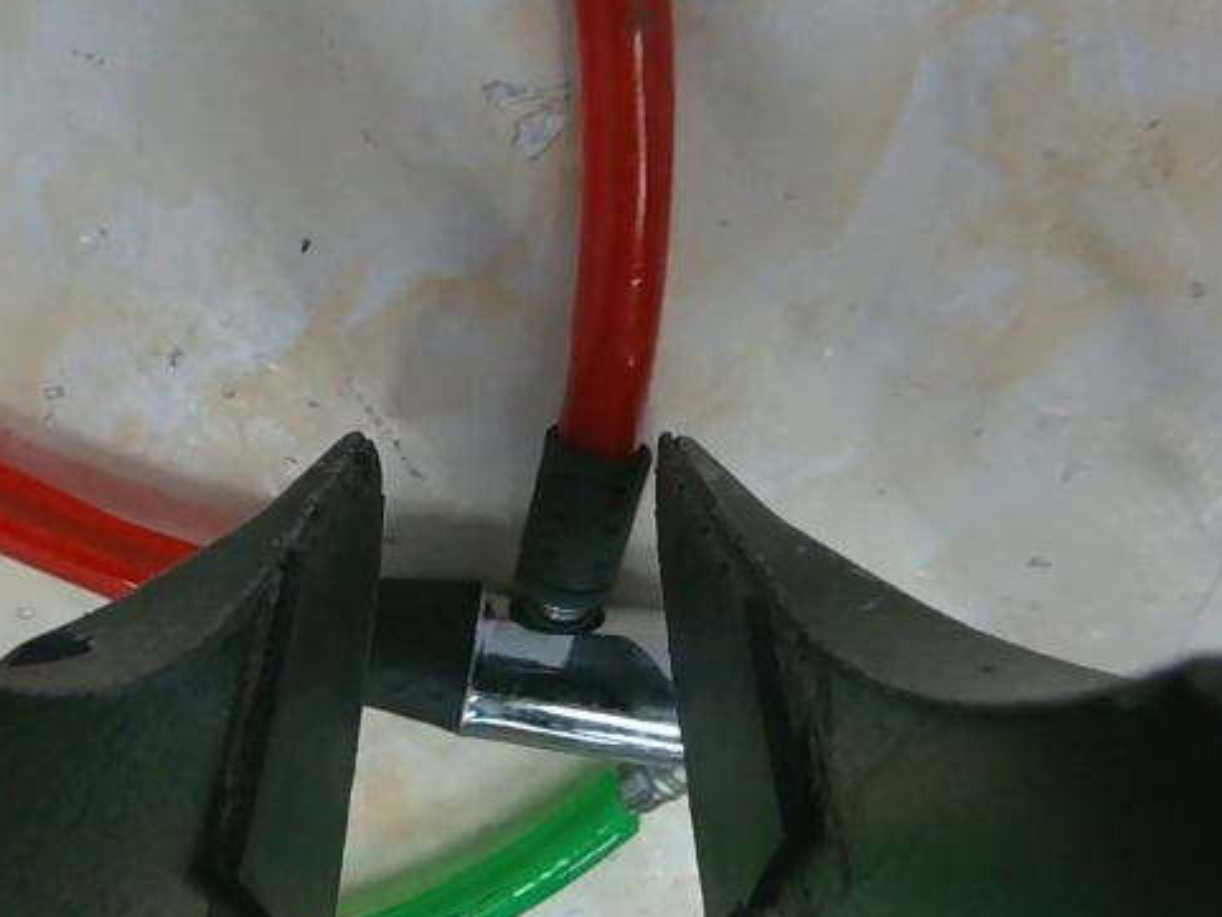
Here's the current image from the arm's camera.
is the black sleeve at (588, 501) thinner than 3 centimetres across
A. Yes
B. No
A. Yes
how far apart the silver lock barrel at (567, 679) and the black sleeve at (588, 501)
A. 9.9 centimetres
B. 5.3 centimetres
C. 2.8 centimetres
C. 2.8 centimetres
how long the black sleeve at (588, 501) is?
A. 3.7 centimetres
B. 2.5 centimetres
B. 2.5 centimetres
